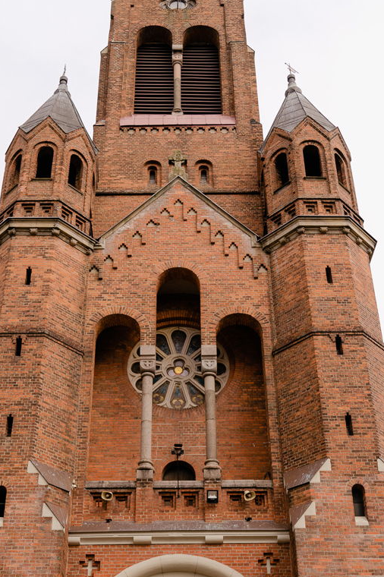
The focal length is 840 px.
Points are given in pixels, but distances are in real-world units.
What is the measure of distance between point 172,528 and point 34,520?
7.70 feet

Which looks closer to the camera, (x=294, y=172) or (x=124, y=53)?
(x=294, y=172)

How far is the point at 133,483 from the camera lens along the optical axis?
14786 millimetres

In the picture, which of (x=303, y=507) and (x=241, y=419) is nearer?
(x=303, y=507)

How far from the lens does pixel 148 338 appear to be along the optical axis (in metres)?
16.8

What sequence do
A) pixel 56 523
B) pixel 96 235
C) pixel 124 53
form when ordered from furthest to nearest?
pixel 124 53
pixel 96 235
pixel 56 523

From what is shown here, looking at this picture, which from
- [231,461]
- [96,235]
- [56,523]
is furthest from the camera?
[96,235]

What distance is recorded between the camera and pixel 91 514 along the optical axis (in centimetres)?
1446

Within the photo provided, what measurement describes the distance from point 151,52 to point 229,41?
2275 mm

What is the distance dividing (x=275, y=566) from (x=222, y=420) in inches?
147

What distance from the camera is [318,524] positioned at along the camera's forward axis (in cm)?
1350

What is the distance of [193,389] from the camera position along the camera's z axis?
17.3 m

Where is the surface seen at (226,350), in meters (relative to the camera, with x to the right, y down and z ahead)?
(0.74, 1.33, 18.02)

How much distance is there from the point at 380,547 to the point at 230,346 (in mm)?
5998

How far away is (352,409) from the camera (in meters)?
14.9

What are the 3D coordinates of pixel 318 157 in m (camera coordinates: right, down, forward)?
(2.82, -2.89, 19.28)

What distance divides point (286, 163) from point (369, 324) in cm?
482

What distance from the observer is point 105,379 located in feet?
57.2

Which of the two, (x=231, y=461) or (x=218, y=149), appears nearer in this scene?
(x=231, y=461)

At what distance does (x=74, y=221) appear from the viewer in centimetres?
1813

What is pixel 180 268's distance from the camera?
1792cm

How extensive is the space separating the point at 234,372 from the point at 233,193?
517 cm

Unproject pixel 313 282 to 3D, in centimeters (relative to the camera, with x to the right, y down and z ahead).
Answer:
(238, -10, 1673)
